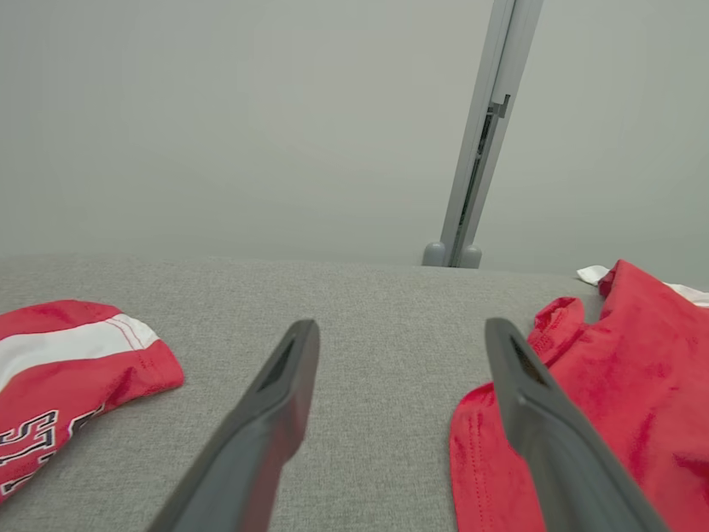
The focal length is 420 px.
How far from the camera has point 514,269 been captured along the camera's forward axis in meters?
0.82

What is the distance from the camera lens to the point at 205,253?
77.0 centimetres

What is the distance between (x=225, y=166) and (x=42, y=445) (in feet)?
1.81

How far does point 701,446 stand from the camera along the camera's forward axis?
218 millimetres

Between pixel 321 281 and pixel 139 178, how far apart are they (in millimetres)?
451

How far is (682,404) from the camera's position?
253mm

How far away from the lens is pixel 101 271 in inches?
15.23

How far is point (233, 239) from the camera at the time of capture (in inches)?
29.98

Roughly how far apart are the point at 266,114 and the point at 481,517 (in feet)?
2.02

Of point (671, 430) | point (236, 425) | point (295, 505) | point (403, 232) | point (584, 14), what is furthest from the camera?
point (403, 232)

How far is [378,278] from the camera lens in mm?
411

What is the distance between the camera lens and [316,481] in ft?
0.68

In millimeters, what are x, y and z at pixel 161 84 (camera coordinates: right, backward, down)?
(-263, -637, -249)

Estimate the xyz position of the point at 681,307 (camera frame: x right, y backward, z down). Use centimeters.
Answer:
(28.2, -32.4, 3.5)

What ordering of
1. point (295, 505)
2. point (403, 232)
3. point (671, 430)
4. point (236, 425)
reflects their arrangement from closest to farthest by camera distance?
point (236, 425) → point (295, 505) → point (671, 430) → point (403, 232)

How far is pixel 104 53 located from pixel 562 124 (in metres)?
0.68

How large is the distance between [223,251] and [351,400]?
0.57 meters

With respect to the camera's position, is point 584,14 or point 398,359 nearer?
point 398,359

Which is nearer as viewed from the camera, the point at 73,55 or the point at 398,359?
the point at 398,359

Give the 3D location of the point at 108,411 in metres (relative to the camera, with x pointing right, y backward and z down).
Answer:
(-0.134, -0.241, 0.080)

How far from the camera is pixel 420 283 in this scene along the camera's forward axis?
1.323 ft

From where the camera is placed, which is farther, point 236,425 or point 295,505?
point 295,505

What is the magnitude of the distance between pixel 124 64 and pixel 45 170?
8.26 inches
